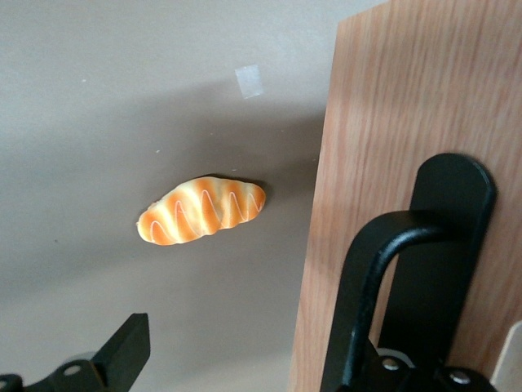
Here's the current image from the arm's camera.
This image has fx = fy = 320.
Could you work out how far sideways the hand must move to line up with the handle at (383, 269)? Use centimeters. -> Should be 5.1 centimeters to the right.
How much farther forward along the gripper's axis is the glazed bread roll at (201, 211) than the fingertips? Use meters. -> Estimated 0.158 meters.
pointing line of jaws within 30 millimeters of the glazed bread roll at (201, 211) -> No.
